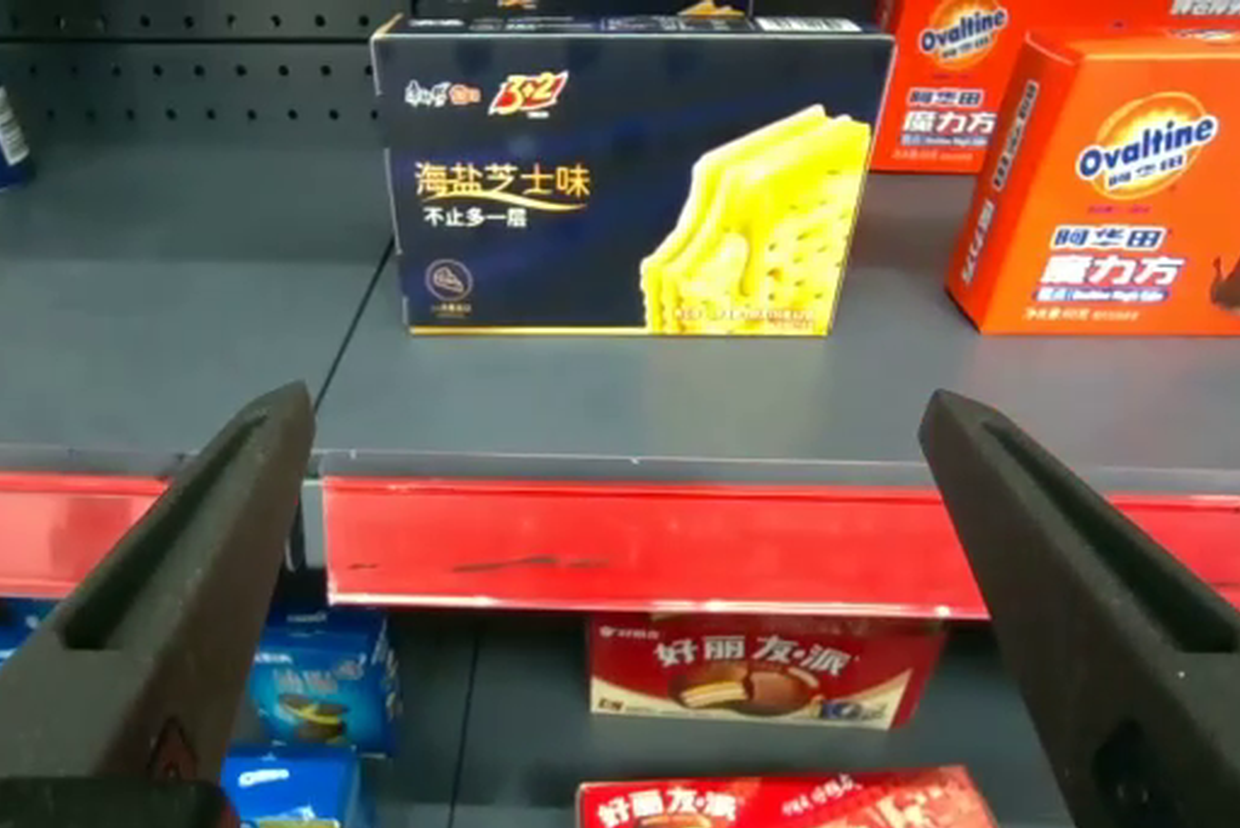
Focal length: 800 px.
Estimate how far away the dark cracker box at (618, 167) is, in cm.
29.0
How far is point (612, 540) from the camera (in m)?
0.263
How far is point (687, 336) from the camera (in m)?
0.329
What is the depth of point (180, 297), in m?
0.348
